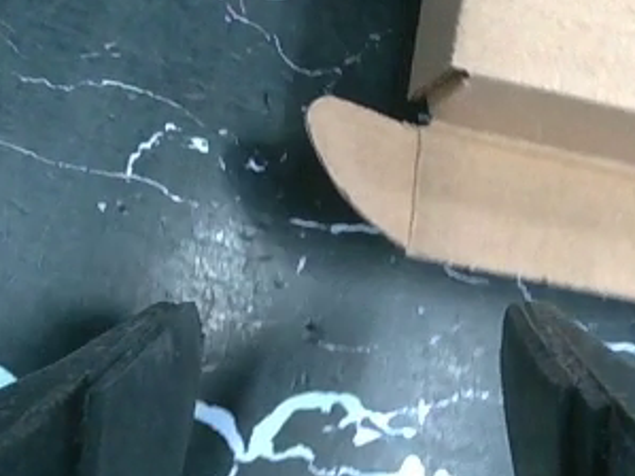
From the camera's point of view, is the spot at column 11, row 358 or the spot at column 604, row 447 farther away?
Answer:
spot at column 11, row 358
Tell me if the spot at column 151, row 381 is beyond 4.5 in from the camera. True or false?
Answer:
True
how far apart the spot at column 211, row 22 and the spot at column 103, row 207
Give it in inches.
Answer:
2.0
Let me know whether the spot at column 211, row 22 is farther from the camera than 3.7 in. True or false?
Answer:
True
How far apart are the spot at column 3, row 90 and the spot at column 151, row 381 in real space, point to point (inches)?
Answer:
2.9
